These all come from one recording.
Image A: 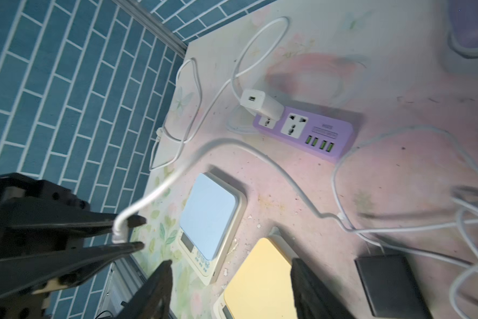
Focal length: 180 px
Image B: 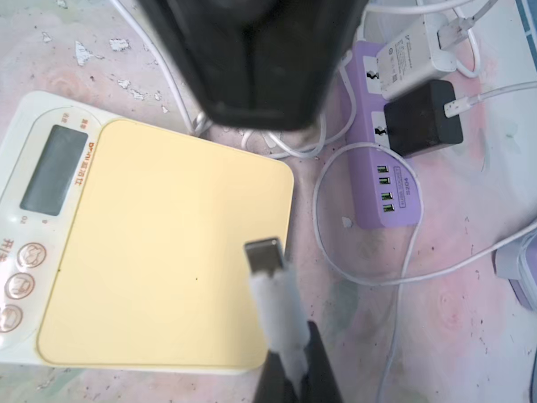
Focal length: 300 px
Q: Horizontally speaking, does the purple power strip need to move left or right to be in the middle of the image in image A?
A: left
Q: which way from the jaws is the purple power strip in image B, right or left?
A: right
